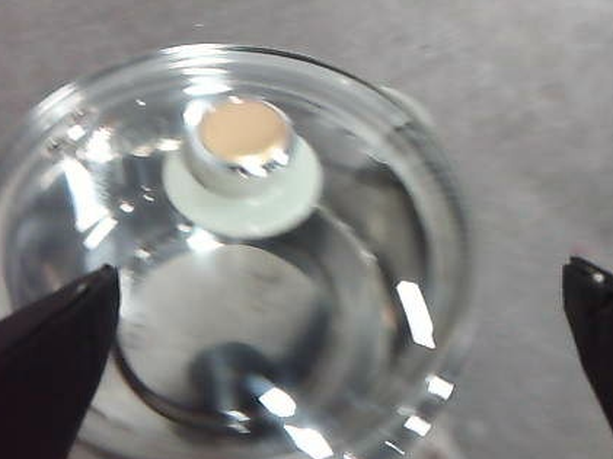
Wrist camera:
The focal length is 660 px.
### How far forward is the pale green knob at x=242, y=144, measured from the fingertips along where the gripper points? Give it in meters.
0.160

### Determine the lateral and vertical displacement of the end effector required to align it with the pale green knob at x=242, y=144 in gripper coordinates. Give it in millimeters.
left by 44 / down by 29

